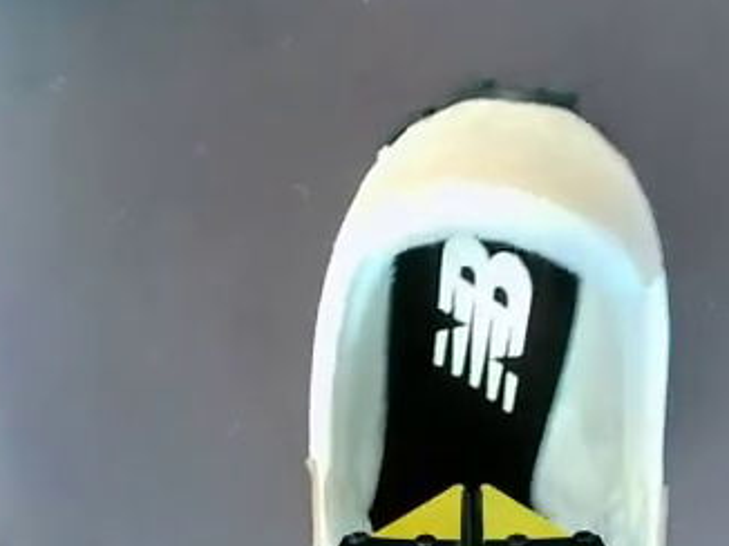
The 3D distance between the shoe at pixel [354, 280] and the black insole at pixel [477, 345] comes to 6 centimetres.
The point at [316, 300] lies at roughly 20 centimetres from the camera.
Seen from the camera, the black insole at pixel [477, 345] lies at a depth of 14 centimetres.
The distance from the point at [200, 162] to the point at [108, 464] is 21 centimetres.
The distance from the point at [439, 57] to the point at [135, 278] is 18 centimetres.
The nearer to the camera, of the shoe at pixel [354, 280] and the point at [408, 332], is the shoe at pixel [354, 280].
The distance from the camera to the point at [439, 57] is 17 centimetres.
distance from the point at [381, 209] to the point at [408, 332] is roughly 7 centimetres
